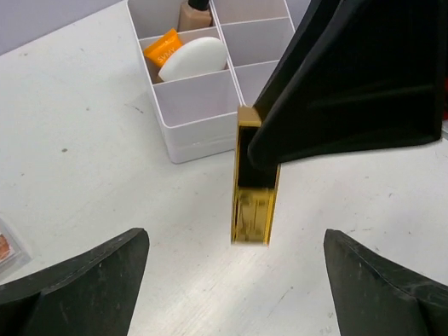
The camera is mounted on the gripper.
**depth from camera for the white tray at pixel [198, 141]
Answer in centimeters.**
Estimated at 40.4 centimeters.

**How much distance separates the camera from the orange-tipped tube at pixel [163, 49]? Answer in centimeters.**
Close to 38.3 centimeters.

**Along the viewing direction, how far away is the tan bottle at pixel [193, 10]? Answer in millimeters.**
The depth is 386 millimeters.

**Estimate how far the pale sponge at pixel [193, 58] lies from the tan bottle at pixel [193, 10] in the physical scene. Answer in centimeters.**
Around 6.4 centimeters.

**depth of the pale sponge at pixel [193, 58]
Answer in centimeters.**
Looks like 37.2 centimeters.

